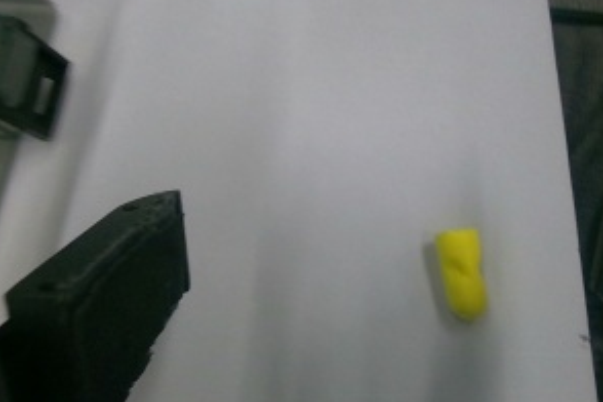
(1) If you covered the right half of this photo with your hand, would most of the yellow earplug still be visible?
A) yes
B) no
Solution: B
(2) Which side edge, left or right, would the yellow earplug leave the frame through if it took the shortest horizontal path out?
A) right
B) left
Solution: A
